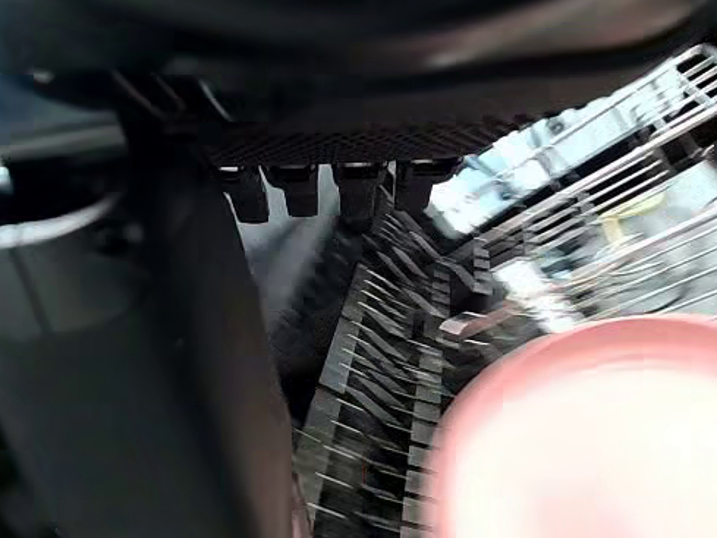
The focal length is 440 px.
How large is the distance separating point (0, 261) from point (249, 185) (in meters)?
0.078

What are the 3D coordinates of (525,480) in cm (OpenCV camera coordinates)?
(9.2, 11.8, 24.9)

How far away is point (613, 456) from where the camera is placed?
0.242m

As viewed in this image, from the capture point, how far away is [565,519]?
239 millimetres

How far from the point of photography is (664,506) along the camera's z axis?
22.4cm

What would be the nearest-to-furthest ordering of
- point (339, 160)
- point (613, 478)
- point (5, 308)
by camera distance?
point (5, 308) < point (339, 160) < point (613, 478)

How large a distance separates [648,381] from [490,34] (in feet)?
0.865

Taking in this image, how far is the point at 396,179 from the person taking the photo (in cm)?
12.1

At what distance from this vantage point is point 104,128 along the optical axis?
1.88 inches

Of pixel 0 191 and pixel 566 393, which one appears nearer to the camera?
pixel 0 191

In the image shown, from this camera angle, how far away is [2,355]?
0.044 meters

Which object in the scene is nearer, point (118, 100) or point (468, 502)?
point (118, 100)

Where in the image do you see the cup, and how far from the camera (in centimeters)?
[623, 491], 23.4 centimeters

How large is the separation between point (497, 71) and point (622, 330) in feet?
0.816

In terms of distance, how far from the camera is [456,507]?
245mm

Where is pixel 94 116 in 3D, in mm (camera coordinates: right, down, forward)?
(-29, -17, 48)

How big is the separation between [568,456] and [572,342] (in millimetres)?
64

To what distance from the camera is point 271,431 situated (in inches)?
2.73
